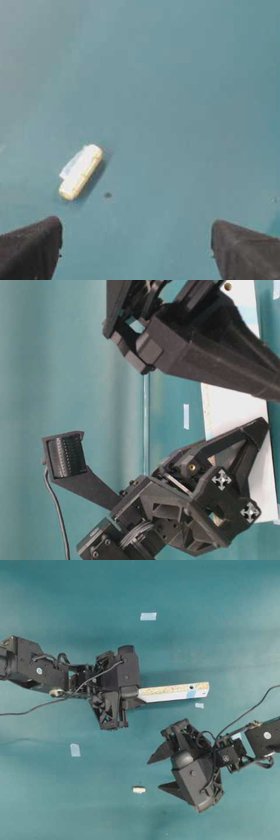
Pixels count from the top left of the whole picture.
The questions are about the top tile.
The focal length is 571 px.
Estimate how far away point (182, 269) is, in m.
0.241
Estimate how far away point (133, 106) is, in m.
0.261
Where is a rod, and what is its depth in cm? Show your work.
Pixel: (81, 173)
Edge pixels: (61, 196), (95, 145)
Size in pixels = √((95 - 61)² + (196 - 145)²) = 61 px
Actual size ≈ 2.7 cm
Depth = focal length · actual size / size in pixels = 571 · 2.7 / 61 = 25.3 cm
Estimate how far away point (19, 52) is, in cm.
25.9
